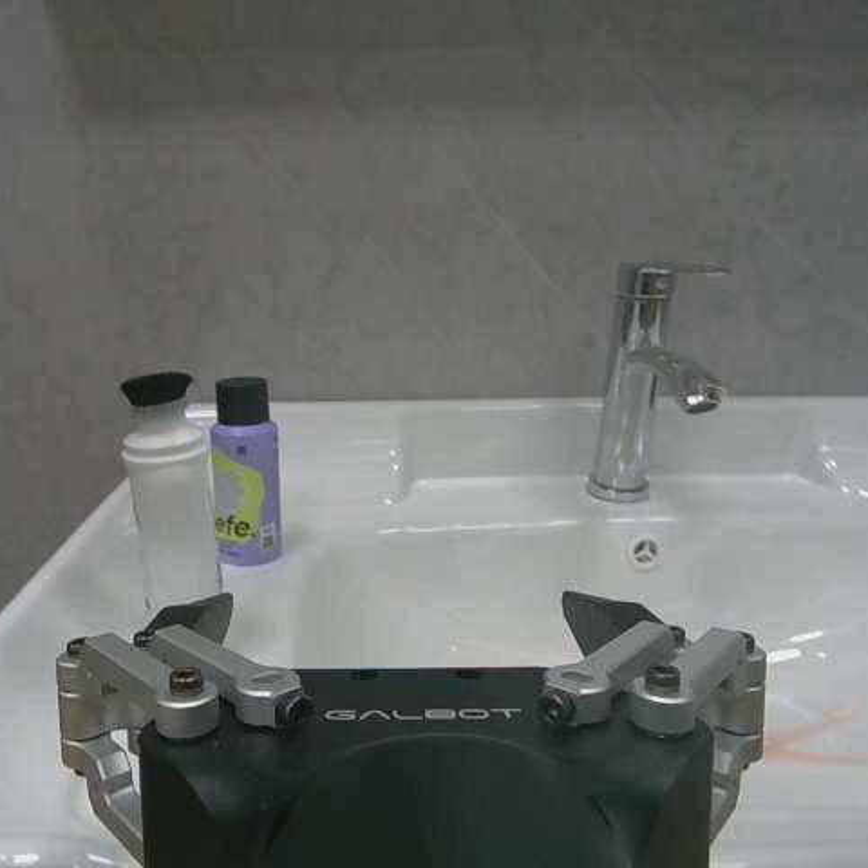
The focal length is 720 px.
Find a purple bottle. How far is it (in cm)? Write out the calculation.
Position in the image: (246, 471)
Edge pixels: (243, 376), (248, 564)
Span in pixels = √((248 - 243)² + (564 - 376)²) = 188 px
Real span ≈ 12.1 cm
Distance from the camera = focal length × real span / span in pixels = 720 × 12.1 / 188 = 46.3 cm
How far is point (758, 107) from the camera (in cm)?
57.5
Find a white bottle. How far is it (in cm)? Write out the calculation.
Position in the image: (165, 490)
Edge pixels: (132, 496), (212, 484)
Span in pixels = √((212 - 132)² + (496 - 484)²) = 81 px
Real span ≈ 3.8 cm
Distance from the camera = focal length × real span / span in pixels = 720 × 3.8 / 81 = 33.8 cm
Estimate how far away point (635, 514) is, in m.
0.58
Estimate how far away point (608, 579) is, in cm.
54.2
